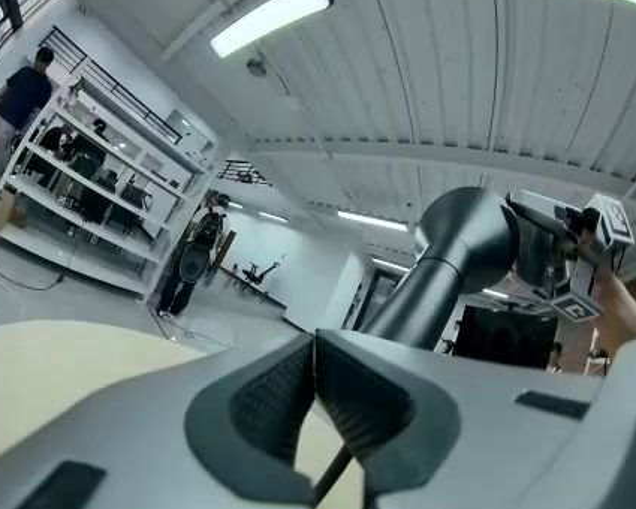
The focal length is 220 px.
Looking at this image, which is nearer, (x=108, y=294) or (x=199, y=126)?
(x=108, y=294)

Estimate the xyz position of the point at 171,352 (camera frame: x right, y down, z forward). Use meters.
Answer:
(-0.511, 0.361, 0.706)

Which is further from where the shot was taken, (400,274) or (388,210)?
(400,274)

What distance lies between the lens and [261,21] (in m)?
1.022

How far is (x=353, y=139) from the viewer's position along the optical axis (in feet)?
8.228

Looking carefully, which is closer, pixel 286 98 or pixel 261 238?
pixel 286 98

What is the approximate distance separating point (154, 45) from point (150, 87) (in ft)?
15.616

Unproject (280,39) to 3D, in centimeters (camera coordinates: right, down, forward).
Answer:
(-33.5, -188.7, 146.7)

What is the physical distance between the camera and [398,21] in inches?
39.76

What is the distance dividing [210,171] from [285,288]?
3.229m

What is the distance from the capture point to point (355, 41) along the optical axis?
1.283m

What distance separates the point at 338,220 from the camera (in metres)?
4.848

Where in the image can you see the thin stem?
(335, 467)

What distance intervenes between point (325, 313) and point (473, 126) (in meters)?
4.076

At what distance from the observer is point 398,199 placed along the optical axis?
342.8cm

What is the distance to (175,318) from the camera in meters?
2.654

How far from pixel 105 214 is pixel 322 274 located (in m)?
4.021

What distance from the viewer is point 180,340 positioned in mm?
2194
